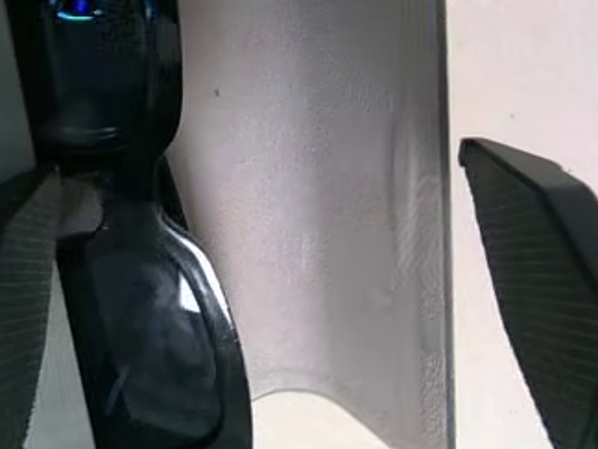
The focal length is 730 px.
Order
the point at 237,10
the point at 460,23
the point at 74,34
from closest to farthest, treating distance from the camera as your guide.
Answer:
the point at 74,34 < the point at 237,10 < the point at 460,23

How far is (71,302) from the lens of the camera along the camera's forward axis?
130 millimetres

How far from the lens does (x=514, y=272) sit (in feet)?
0.368

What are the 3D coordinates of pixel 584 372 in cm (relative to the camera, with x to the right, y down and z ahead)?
(3.3, 1.7, 9.2)

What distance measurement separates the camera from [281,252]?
0.614ft

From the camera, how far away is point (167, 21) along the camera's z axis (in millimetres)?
126

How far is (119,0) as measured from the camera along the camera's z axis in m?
0.121

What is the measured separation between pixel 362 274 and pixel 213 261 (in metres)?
0.036

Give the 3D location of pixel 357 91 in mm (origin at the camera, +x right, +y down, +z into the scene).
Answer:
(13, -29, 159)

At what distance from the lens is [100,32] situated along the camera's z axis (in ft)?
0.397

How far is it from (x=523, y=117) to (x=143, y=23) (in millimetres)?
143

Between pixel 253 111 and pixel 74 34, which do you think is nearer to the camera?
pixel 74 34

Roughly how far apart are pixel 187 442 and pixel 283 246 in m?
0.057

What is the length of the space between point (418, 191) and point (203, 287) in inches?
1.84

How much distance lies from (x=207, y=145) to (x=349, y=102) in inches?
1.33

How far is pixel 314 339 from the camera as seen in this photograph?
19.5cm

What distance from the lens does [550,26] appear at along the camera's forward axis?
0.738 ft

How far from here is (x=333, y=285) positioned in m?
0.184

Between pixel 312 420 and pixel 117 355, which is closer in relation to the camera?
pixel 117 355

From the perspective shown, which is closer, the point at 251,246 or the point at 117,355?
the point at 117,355

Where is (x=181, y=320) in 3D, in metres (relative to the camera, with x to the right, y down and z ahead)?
(-0.023, 0.018, 0.142)

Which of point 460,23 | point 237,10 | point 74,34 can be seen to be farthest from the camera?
point 460,23

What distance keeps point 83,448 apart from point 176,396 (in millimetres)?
19
